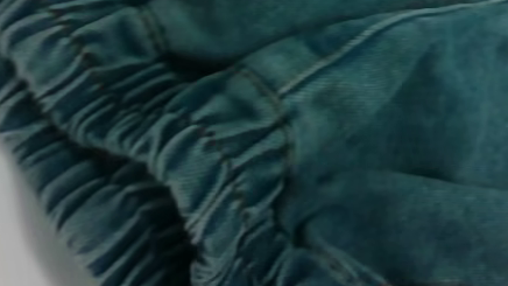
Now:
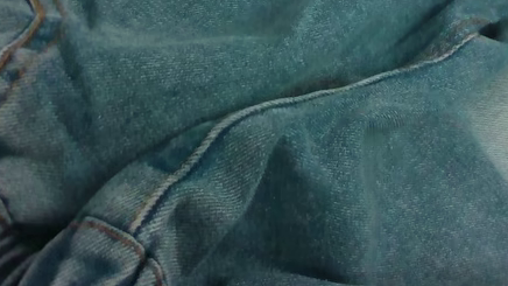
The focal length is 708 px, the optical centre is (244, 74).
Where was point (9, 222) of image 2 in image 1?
[164, 49]
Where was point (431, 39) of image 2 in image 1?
out of view
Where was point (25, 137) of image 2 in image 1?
out of view
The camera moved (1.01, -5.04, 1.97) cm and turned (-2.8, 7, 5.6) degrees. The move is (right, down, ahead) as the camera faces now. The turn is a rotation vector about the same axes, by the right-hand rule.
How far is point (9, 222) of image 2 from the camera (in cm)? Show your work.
Same point in image 1: (164, 49)
Lens distortion: small
Without the rotation = (164, 49) rotated by (2.8, -7, -5.6) degrees = (71, 26)
Parallax in y = 26 - 222 = -196 px
Pixels from centre = 26 - 74 = -48 px
Depth = (focal length * move down - pixels from centre * move ahead) / parallax = (708 * (-5.04) - (-48) * 1.97) / (-196) = (-3568.32 - (-94.56)) / (-196) = -3473.76 / (-196) = 17.7 cm
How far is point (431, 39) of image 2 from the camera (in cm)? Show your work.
Same point in image 1: out of view, so can't triangulate
Estimated depth: about 27.4 cm
